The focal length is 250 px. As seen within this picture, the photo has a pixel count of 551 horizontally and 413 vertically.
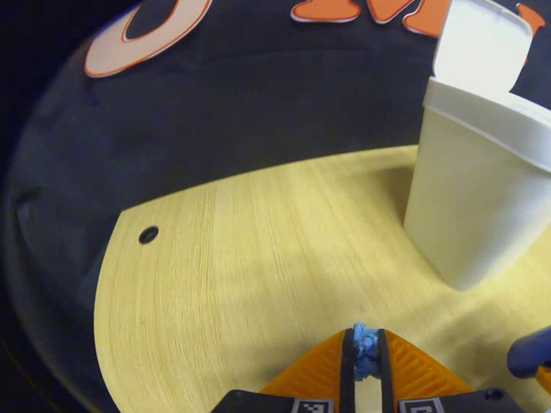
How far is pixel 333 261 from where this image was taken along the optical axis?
329 mm

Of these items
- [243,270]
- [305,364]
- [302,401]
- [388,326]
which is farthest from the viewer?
[243,270]

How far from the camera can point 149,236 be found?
1.419 ft

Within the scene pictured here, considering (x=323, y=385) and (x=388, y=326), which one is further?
(x=388, y=326)

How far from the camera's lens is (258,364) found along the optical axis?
0.228 metres

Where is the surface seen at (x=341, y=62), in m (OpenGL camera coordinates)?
(0.086, 0.289, -0.347)

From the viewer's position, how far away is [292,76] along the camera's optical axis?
0.358 meters

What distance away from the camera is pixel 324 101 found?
40.5 cm

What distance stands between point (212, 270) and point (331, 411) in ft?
1.091

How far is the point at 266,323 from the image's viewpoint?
0.274 metres

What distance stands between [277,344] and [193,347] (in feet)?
0.399

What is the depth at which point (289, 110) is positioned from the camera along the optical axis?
409 mm

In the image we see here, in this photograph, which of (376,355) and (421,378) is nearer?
(421,378)

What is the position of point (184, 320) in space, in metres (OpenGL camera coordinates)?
(-0.146, -0.173, -0.299)

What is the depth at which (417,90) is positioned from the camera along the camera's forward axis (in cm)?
37.2

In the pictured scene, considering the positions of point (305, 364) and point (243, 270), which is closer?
point (305, 364)

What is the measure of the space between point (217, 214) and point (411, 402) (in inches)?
17.13

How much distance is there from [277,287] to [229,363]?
0.443ft

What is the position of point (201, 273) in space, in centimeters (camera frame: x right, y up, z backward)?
(-12.2, -11.1, -35.9)

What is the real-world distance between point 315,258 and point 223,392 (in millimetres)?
247

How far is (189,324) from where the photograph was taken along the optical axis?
29.3 centimetres

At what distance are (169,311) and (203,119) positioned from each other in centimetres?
34.5

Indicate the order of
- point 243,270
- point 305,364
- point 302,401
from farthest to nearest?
point 243,270
point 305,364
point 302,401
